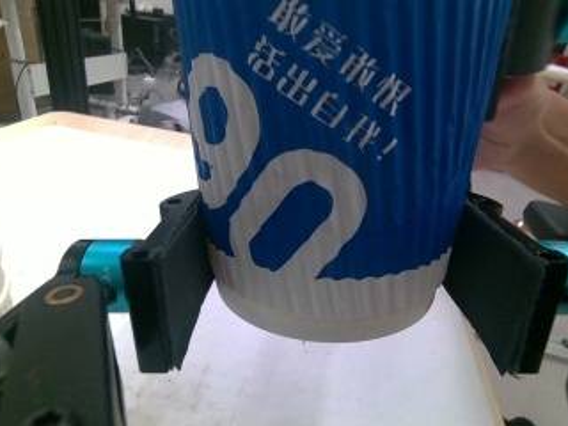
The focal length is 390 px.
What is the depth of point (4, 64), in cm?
212.2
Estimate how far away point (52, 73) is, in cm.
116.8
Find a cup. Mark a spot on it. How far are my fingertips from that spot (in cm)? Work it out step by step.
Where the fingertips would meet: pixel (324, 238), depth ≈ 11.4 cm
Cup: pixel (339, 86), depth ≈ 6.5 cm
Forward = object depth - fingertip depth = 6.5 - 11.4 = -4.9 cm
Right of the fingertips ≈ -0.1 cm
Down from the fingertips ≈ -2.9 cm
Total distance = sqrt(forward^2 + right^2 + down^2) = sqrt((-4.9)^2 + (-0.1)^2 + (-2.9)^2) = 5.7 cm
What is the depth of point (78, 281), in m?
0.07
